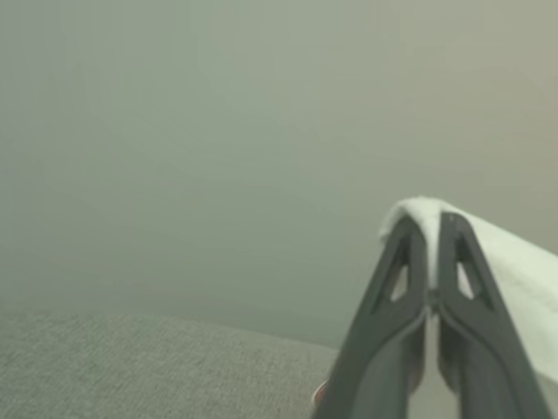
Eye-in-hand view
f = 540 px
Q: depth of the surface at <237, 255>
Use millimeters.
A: 585 millimeters
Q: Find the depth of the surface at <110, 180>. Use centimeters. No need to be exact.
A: 58 centimeters
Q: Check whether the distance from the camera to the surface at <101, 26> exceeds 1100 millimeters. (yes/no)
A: no
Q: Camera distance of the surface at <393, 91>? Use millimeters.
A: 487 millimeters
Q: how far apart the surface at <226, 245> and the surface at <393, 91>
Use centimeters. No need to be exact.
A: 23 centimeters
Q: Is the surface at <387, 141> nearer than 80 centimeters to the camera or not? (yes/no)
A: yes
